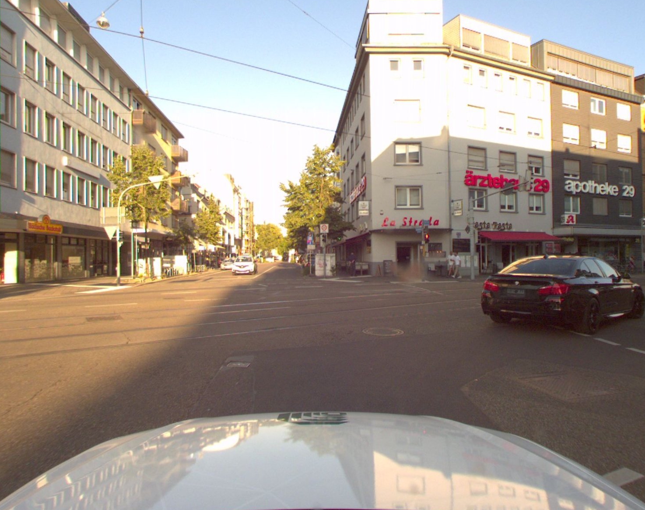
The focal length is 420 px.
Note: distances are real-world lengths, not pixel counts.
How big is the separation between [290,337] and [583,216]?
37.9 m

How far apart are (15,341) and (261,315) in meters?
4.98

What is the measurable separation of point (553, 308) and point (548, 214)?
32.0 metres

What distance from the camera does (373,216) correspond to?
30292 millimetres

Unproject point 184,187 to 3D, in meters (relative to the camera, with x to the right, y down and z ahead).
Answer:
(-16.83, -8.04, 50.81)

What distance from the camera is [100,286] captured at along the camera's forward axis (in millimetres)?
23229

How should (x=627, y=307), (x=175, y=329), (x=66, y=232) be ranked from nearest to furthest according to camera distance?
(x=175, y=329) < (x=627, y=307) < (x=66, y=232)

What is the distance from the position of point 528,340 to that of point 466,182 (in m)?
25.8

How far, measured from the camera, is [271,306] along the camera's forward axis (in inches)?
481

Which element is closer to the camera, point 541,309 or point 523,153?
point 541,309

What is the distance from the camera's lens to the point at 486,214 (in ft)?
106

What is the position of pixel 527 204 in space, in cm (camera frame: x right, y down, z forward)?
(1629, -400, 3447)

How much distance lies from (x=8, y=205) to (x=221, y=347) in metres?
19.9

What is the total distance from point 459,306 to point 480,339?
4736 millimetres

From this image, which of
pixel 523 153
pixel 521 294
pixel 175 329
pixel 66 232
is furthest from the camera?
pixel 523 153

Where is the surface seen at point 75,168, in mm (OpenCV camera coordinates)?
(-15940, -5521, 26716)

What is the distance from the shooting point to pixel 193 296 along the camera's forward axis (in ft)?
52.2

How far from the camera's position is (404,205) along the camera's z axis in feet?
108

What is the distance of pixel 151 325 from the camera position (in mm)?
8995

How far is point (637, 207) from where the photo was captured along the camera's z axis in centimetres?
4120

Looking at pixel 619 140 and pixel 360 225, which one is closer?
pixel 360 225

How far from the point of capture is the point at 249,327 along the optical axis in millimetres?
8790

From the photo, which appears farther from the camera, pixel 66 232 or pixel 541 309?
pixel 66 232
